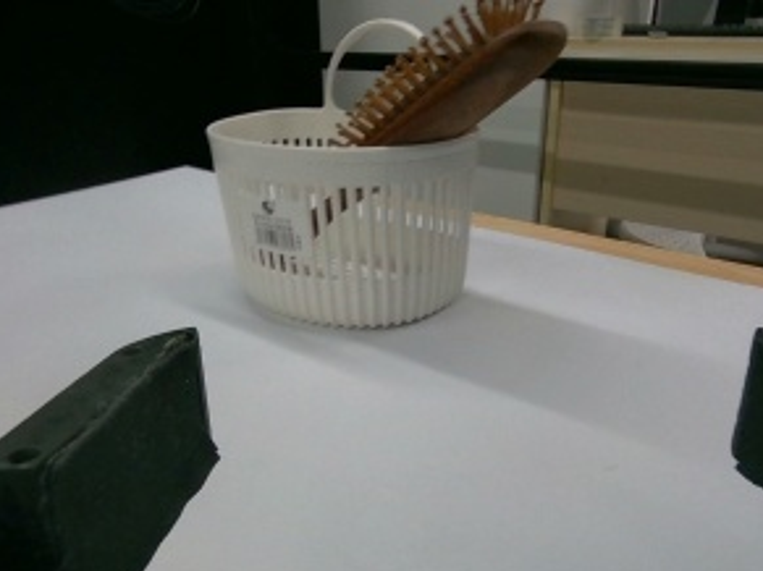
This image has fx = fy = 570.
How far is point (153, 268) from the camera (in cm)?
40.1
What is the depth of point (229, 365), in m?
0.287
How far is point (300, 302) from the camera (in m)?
0.313
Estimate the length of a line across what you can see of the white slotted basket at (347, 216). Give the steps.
Real size ≈ 14.2 cm
Opposite edges: (225, 206), (476, 153)
Size in pixels = √((476 - 225)² + (206 - 153)²) = 257 px
